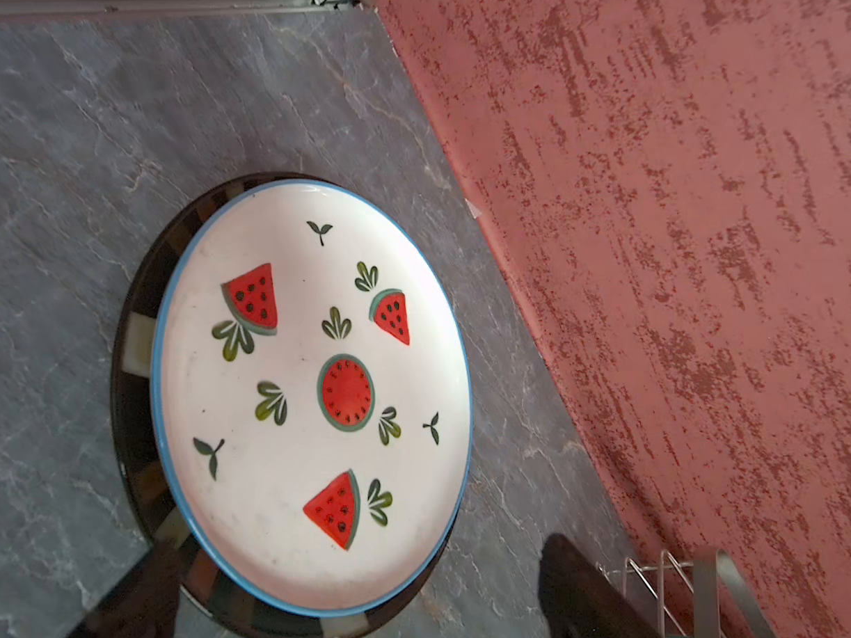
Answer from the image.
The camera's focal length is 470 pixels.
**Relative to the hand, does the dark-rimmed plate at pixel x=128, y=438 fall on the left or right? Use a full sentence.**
Relative to the end effector, the dark-rimmed plate at pixel x=128, y=438 falls on the left.

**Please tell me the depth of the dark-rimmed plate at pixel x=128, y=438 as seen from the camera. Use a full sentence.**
In camera coordinates, the dark-rimmed plate at pixel x=128, y=438 has a depth of 18 cm.

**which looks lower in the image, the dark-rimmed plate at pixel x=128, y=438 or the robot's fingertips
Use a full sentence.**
The robot's fingertips are lower in the image.

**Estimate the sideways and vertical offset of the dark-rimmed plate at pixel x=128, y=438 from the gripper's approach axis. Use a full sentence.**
The alignment correction needed for the dark-rimmed plate at pixel x=128, y=438 in the gripper's own frame is 9 cm left and 4 cm down.

